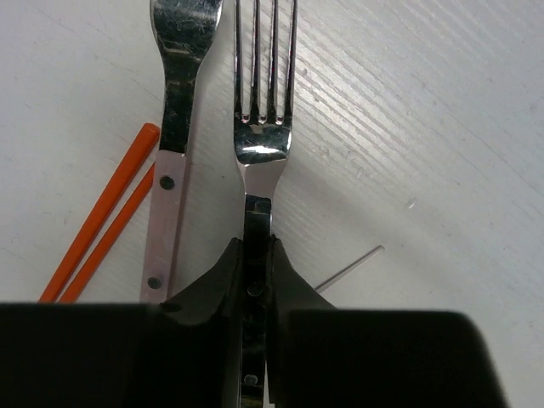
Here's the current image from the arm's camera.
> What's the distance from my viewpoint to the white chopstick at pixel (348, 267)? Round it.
15 centimeters
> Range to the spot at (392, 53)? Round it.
13 centimeters
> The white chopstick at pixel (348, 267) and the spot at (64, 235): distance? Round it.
13 centimeters
